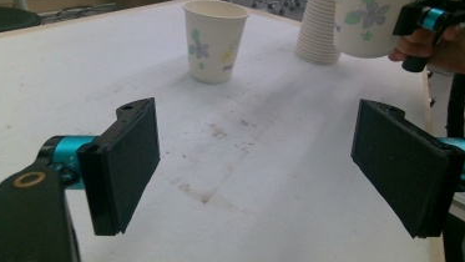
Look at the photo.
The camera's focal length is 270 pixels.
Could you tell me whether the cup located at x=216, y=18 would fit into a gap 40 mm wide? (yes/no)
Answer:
No.
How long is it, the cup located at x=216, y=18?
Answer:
101 mm.
